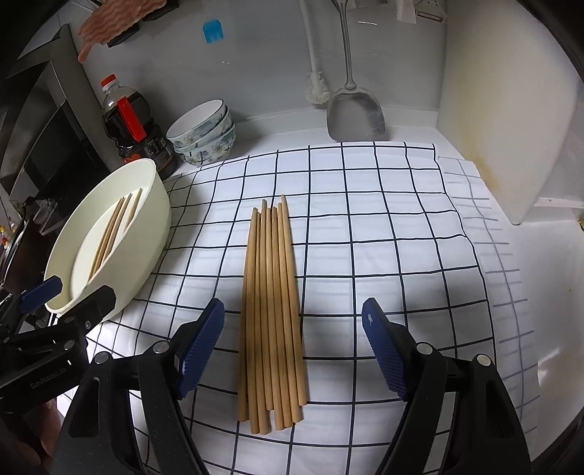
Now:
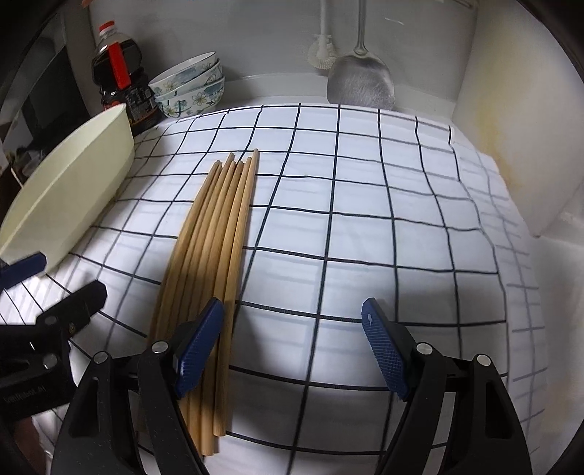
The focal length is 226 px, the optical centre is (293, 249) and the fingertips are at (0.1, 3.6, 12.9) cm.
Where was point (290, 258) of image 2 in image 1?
[329, 280]
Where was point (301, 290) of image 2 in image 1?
[341, 300]
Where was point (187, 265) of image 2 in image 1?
[258, 296]
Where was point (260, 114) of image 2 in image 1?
[278, 160]
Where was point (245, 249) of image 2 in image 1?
[297, 278]
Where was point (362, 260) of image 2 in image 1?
[378, 273]
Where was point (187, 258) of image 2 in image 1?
[256, 291]
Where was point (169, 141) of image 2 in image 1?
[201, 190]
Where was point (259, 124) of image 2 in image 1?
[279, 170]
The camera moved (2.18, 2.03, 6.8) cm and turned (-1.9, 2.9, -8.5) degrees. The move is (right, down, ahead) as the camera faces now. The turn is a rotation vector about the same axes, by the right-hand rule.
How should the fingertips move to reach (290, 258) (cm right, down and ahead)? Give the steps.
Same point in image 1: (329, 280)
Lens distortion: small
Corrected for the turn = (329, 280) rotated by (1.9, -2.9, 8.5) degrees = (313, 276)
Parallax in x = 313 - 290 = 23 px
Pixels from centre = 313 - 293 = 20 px
Depth = (focal length × move right - pixels from centre × move ahead) / parallax = (226 × 2.18 - 20 × 6.8) / 23 = (492.68 - 136) / 23 = 356.68 / 23 = 15.5 cm
Right of the camera = (x - centre x) × depth / focal length = (290 - 293) × 15.5 / 226 = -0.2 cm
Down from the camera = (y - centre y) × depth / focal length = (258 - 249) × 15.5 / 226 = 0.6 cm
From the fingertips = (right, down, depth) - fingertips = (-0.2, 0.6, 15.5) - (0.1, 3.6, 12.9) = (-0.3, -3.0, 2.6) cm
Between the fingers? no
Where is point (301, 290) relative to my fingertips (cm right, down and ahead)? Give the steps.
Same point in image 1: (341, 300)
Lens distortion: small
Corrected for the turn = (341, 300) rotated by (1.9, -2.9, 8.5) degrees = (322, 297)
Parallax in x = 322 - 301 = 21 px
Pixels from centre = 322 - 293 = 29 px
Depth = (focal length × move right - pixels from centre × move ahead) / parallax = (226 × 2.18 - 29 × 6.8) / 21 = (492.68 - 197.2) / 21 = 295.48 / 21 = 14.1 cm
Right of the camera = (x - centre x) × depth / focal length = (301 - 293) × 14.1 / 226 = 0.5 cm
Down from the camera = (y - centre y) × depth / focal length = (290 - 249) × 14.1 / 226 = 2.6 cm
From the fingertips = (right, down, depth) - fingertips = (0.5, 2.6, 14.1) - (0.1, 3.6, 12.9) = (0.4, -1.0, 1.2) cm
Between the fingers? maybe
